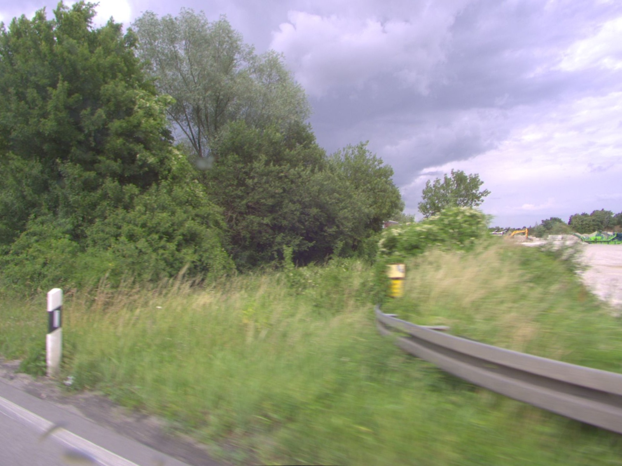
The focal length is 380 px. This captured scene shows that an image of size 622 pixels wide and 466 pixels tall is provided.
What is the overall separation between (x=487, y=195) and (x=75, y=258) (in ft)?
137

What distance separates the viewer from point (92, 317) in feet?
23.9

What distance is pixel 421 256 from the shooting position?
7956 millimetres

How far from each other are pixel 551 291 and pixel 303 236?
57.2ft

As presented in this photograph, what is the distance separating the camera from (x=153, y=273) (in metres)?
9.73

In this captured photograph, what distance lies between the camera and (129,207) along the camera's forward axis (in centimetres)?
1187

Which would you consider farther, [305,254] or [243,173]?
[305,254]

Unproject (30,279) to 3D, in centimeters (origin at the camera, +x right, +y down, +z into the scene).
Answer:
(-776, 125, 1026)

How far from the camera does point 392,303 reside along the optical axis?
262 inches

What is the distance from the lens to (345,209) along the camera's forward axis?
22.0 metres

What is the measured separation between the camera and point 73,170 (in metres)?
11.0

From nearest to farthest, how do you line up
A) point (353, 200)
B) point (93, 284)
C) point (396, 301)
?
point (396, 301) → point (93, 284) → point (353, 200)

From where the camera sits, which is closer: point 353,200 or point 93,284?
point 93,284

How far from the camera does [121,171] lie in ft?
39.5

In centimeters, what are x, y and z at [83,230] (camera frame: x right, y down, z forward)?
(-720, -8, 1181)

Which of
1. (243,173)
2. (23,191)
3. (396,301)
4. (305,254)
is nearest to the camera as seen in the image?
(396,301)

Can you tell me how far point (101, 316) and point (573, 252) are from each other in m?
11.1

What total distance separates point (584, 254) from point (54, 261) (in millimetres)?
13723

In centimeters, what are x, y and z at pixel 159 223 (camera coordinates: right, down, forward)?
(-453, -27, 1126)

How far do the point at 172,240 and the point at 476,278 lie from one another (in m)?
9.05

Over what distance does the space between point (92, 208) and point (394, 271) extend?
10387 millimetres

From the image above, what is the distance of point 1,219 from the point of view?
36.5 feet
